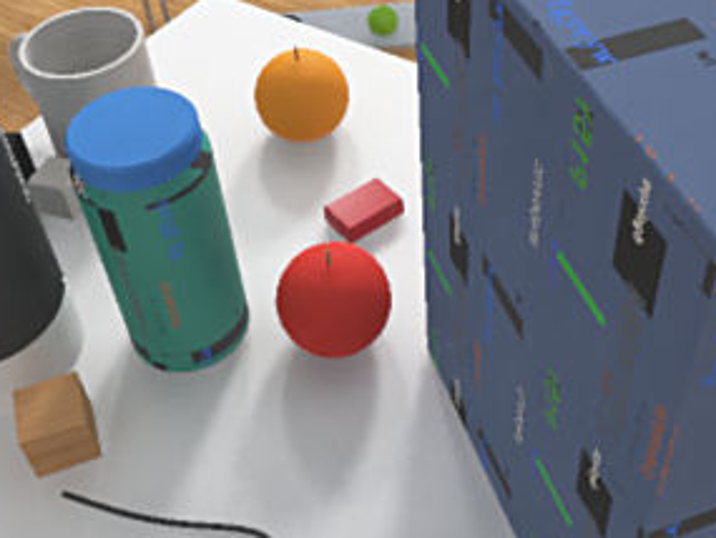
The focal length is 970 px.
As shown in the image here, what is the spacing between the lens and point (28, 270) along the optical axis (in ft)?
1.59

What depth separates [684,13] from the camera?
26.3cm

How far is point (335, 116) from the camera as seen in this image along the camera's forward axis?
63.0cm

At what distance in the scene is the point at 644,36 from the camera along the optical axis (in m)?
0.26

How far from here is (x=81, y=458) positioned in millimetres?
502

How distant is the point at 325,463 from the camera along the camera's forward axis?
19.49 inches

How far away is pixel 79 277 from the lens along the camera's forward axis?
0.59 meters

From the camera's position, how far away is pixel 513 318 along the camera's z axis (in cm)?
36.5

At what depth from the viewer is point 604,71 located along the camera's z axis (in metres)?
0.25
